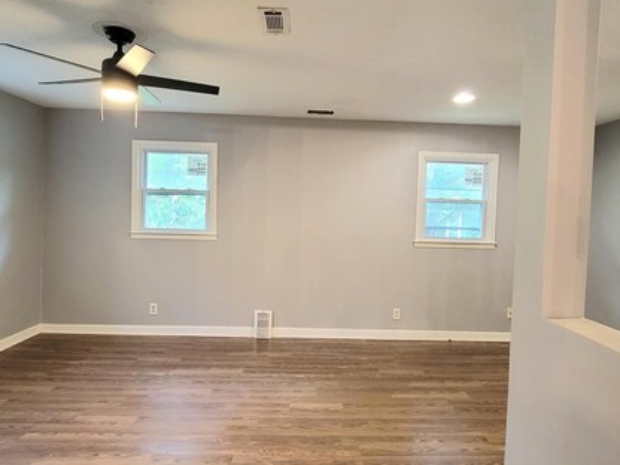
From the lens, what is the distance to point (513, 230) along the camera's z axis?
4348 millimetres

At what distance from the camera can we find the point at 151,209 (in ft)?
14.2

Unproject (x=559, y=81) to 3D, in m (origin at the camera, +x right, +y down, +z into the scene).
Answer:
(0.68, -0.41, 1.01)

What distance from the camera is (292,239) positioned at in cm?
436

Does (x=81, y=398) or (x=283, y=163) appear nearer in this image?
(x=81, y=398)

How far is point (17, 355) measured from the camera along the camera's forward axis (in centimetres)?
370

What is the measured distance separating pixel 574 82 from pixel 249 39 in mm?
1791

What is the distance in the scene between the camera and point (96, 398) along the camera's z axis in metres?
2.95

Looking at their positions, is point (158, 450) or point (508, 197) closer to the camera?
point (158, 450)

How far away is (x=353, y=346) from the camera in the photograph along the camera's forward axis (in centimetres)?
418

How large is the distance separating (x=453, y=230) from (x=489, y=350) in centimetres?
135

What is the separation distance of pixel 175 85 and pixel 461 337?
3.94 meters

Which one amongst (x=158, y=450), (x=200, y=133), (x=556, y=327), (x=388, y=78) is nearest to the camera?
(x=556, y=327)

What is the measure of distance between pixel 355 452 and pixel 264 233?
8.26ft

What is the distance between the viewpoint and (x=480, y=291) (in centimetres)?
443

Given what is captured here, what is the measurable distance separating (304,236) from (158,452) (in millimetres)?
2532

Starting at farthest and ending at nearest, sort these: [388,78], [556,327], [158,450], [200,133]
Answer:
[200,133]
[388,78]
[158,450]
[556,327]

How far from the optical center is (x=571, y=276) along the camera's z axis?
105 centimetres

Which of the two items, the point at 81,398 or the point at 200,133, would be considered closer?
the point at 81,398

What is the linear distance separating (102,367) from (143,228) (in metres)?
1.47

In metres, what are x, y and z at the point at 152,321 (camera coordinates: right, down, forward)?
(-1.73, 0.97, 4.36)

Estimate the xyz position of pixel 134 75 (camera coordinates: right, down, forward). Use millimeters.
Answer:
(-1003, -909, 2221)

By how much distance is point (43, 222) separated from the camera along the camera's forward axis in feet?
14.0
